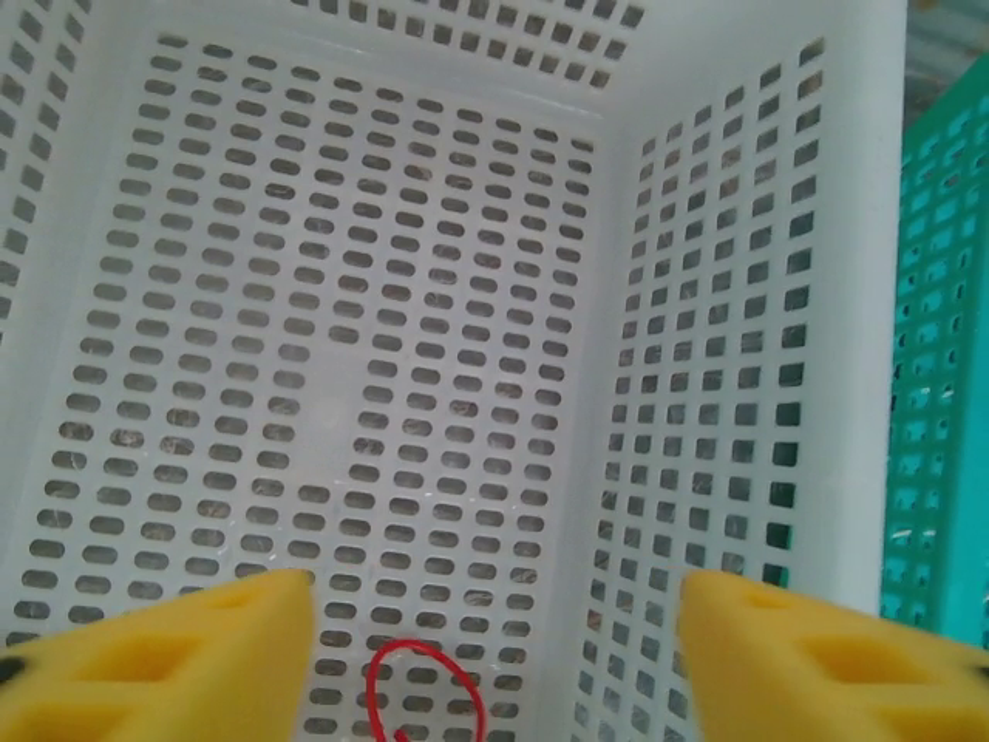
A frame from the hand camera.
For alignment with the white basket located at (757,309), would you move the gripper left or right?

Looks like right.

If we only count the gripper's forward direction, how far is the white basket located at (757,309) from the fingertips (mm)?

92 millimetres more.

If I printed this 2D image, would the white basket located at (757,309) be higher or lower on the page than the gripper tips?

The white basket located at (757,309) is higher in the 2D image.

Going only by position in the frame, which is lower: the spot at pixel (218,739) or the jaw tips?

In the frame, the spot at pixel (218,739) appears lower than the jaw tips.

